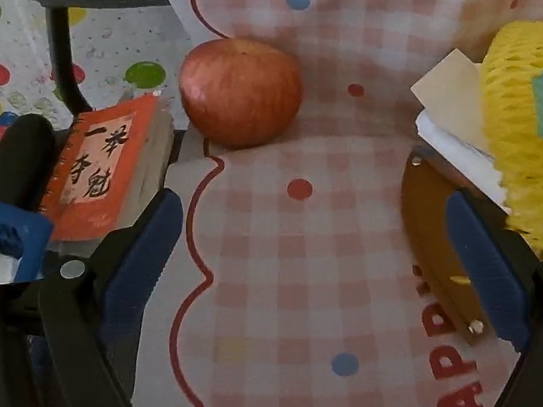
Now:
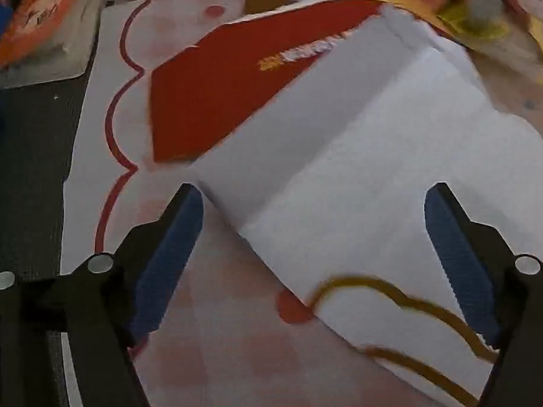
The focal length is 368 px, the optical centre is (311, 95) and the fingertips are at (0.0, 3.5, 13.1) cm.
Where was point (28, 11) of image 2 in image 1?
[79, 153]
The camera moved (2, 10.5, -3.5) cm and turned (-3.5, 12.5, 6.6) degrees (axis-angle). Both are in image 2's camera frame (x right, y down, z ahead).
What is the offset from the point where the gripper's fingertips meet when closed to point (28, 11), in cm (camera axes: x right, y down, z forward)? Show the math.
Match in image 1: (79, 153)
Lens distortion: too large to triangulate
Estimated depth ~ 20.0 cm
Right of the camera ~ -20.3 cm
Down from the camera ~ -6.0 cm
From the fingertips = (right, down, depth) - fingertips = (-20.3, -6.0, 20.0) - (0.0, 3.5, 13.1) = (-20.3, -9.5, 6.9) cm
Between the fingers? no
